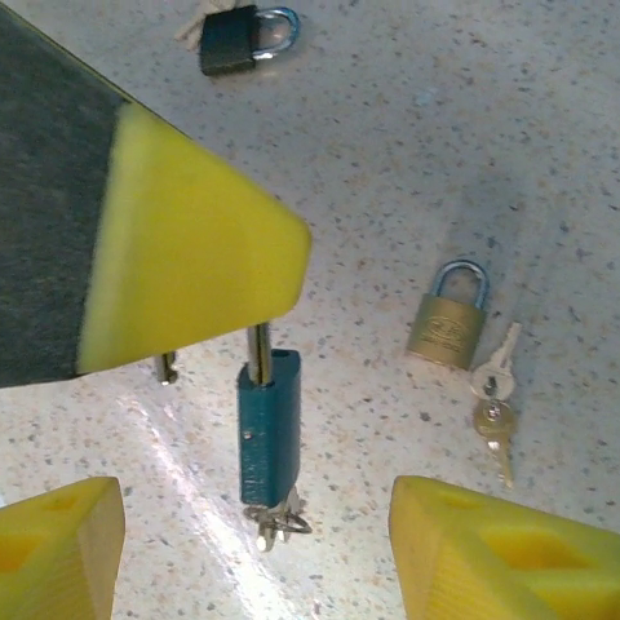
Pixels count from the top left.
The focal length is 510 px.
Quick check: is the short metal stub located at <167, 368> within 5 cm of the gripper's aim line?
yes
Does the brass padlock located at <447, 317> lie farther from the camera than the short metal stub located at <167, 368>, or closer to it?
farther
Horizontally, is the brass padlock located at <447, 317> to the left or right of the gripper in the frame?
right
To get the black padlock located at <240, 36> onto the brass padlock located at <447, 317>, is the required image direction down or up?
down
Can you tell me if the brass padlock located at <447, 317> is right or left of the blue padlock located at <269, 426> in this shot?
right
